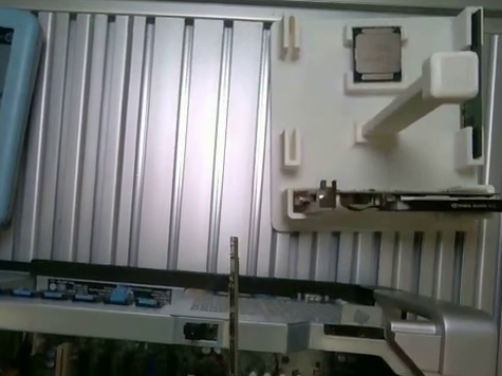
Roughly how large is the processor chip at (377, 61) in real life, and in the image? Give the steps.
True size ≈ 5.3 cm
Endpoints: (377, 27), (377, 81)
Apparent size = 81 − 27 = 54 px
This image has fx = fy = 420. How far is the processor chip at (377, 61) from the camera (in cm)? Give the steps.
Distance from the camera = focal length × true size / apparent size = 420 × 5.3 / 54 = 41.2 cm
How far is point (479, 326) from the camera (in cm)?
23.5
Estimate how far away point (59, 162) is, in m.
0.42
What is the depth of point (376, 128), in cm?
36.2
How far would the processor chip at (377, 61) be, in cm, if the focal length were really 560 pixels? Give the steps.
Distance from the camera = focal length × true size / apparent size = 560 × 5.3 / 54 = 55.0 cm
